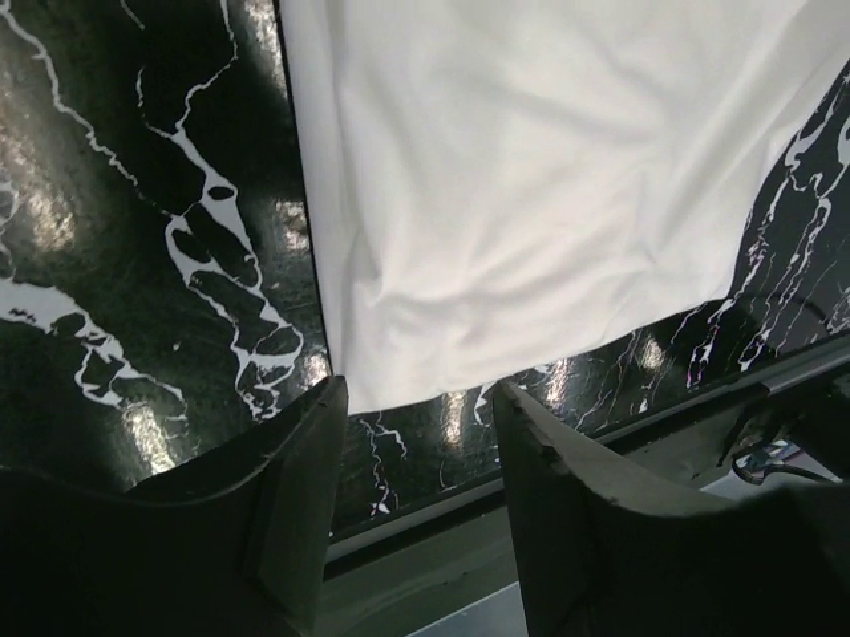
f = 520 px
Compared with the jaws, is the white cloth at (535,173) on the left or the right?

Right.

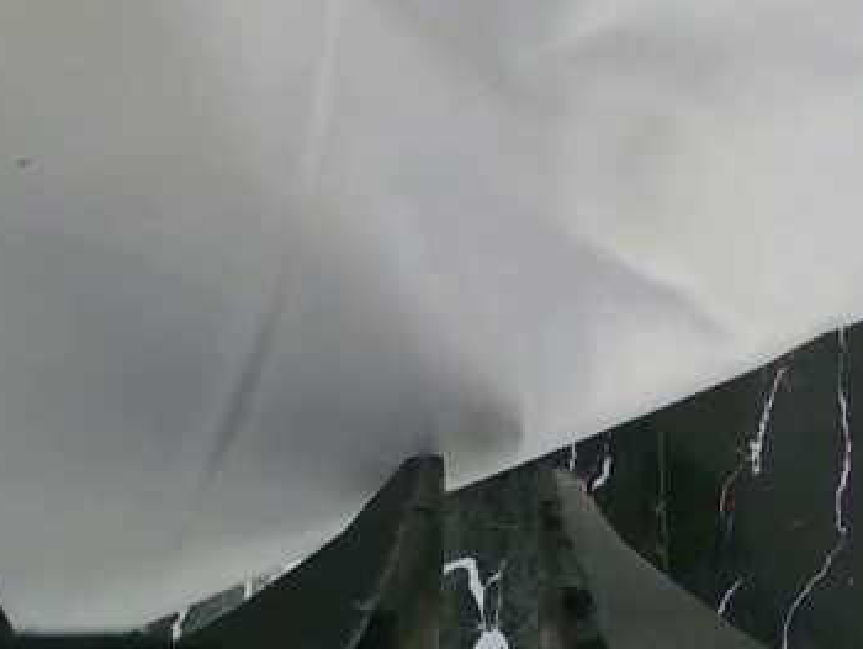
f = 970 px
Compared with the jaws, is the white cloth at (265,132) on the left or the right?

Left.

